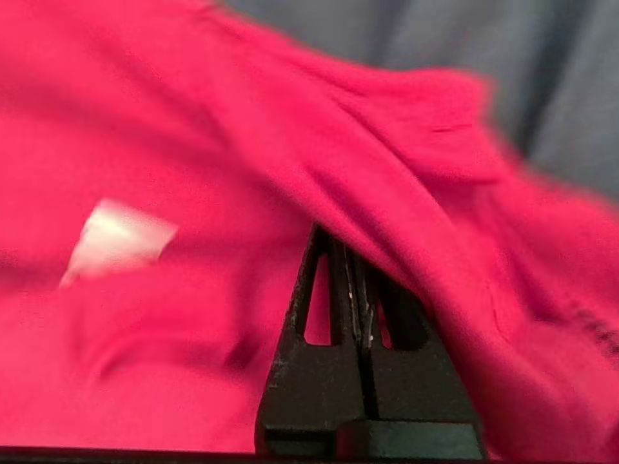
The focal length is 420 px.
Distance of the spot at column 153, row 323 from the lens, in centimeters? Around 11.6 cm.
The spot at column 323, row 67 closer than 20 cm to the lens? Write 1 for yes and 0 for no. 1
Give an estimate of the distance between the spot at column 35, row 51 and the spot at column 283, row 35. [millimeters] They're about 69 mm apart.
